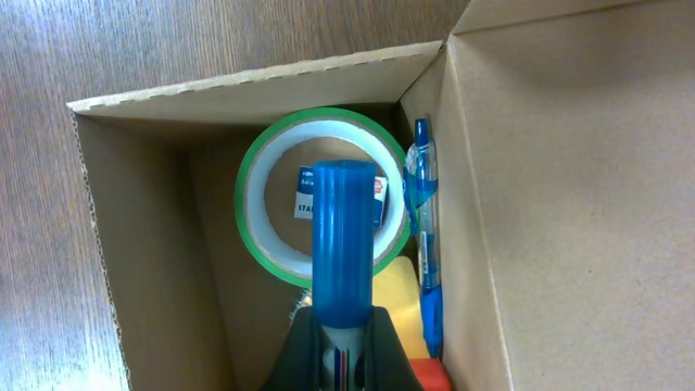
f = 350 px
depth at the point at column 308, row 104 (meters):
0.163
the point at column 528, row 249 ↔ the point at column 415, row 234 distance (meters):
0.056
more remote of the point at column 528, row 249 and the point at column 415, row 234:
point at column 415, row 234
the point at column 106, row 122 distance from lens (meters):
0.131
depth at the point at column 121, row 194 (meters):
0.134
far object the point at column 307, row 210 vs the point at column 387, row 332:
point at column 307, row 210
est. distance the point at column 308, row 104 to the point at column 307, row 210 (meters):
0.068
